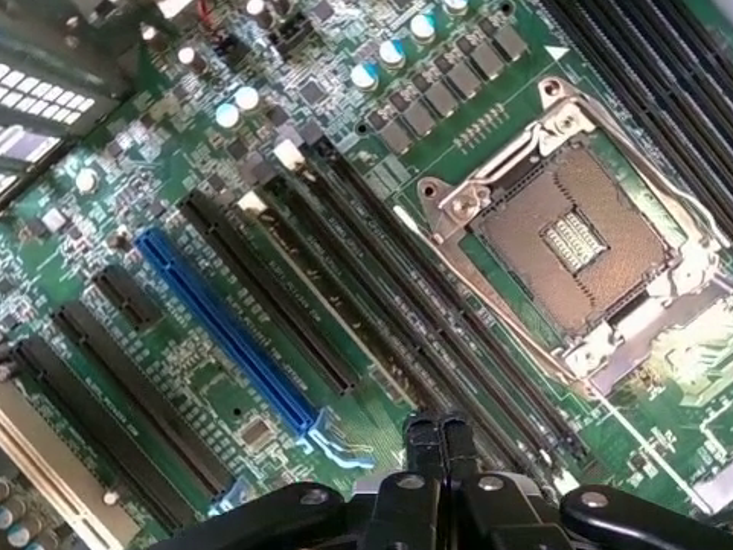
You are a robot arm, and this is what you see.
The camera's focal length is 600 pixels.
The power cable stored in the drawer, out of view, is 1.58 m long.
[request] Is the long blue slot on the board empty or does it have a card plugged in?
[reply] The long blue slot is empty.
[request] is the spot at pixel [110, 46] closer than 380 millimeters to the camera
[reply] yes
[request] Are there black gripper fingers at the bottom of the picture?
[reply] Yes, black gripper fingers are visible at the bottom.
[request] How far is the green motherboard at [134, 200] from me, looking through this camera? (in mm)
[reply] 221
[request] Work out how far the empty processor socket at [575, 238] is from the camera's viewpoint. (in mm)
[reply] 212
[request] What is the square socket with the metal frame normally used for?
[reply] It is normally used to hold a computer's processor and connect it to the board.
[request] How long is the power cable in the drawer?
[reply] 1.58 m
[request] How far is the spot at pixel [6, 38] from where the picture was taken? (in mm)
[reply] 154
